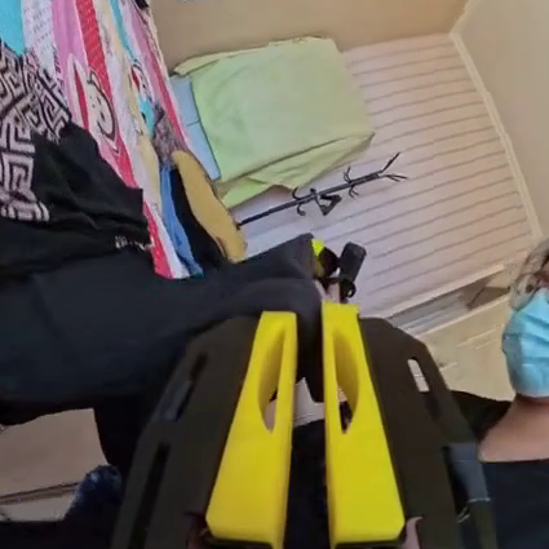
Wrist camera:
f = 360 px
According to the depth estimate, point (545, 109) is 1.92 metres from the camera.
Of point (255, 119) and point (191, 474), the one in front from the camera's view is point (191, 474).
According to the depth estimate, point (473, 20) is 2.13 metres from the camera.
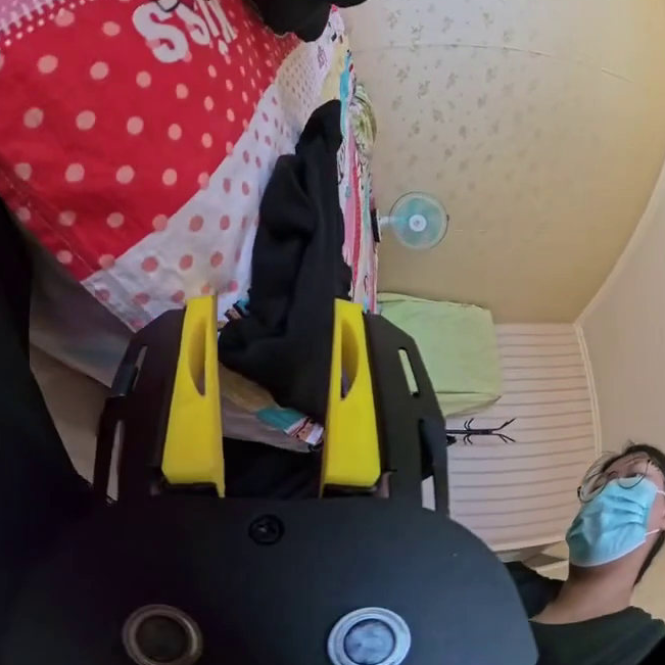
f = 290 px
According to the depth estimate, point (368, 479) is 0.07 metres from the camera.
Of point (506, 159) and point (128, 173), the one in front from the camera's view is point (128, 173).
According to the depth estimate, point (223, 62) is 0.13 metres from the camera.
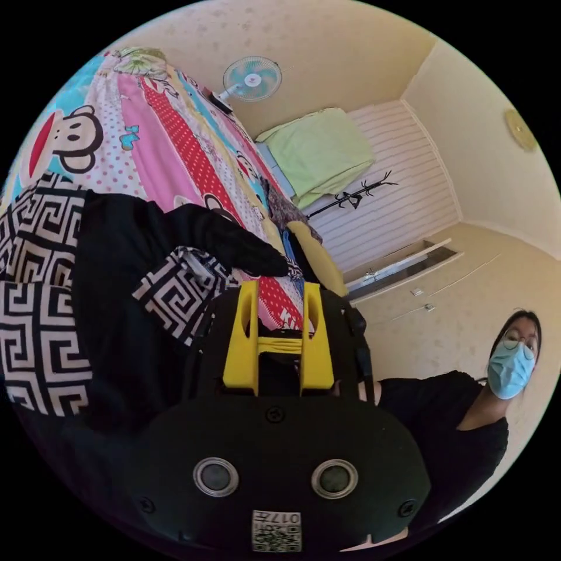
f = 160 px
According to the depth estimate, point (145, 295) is 0.14 metres from the camera.
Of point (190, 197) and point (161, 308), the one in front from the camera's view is point (161, 308).
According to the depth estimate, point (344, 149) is 1.40 metres from the camera.
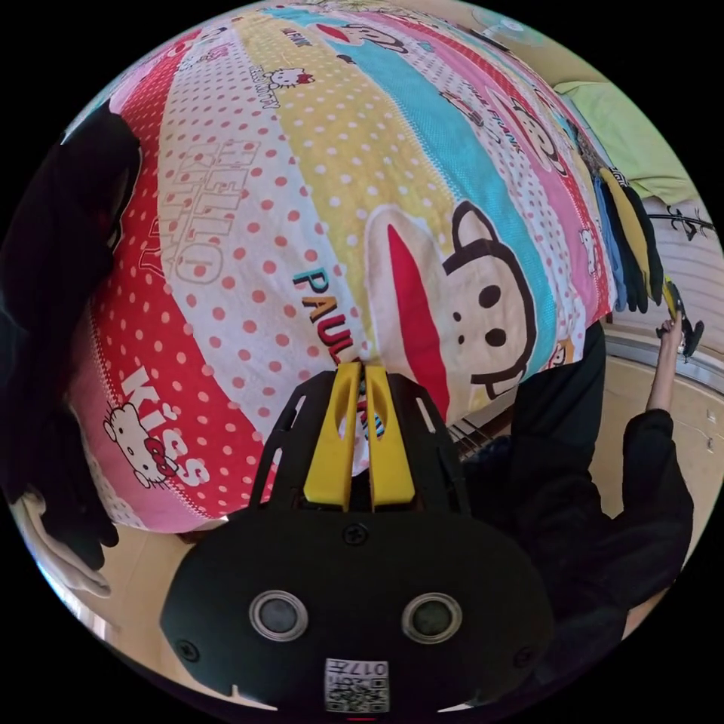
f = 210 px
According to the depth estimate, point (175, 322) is 0.12 metres from the camera.
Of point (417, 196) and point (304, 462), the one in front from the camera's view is point (304, 462).
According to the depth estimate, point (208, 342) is 0.13 metres from the camera.
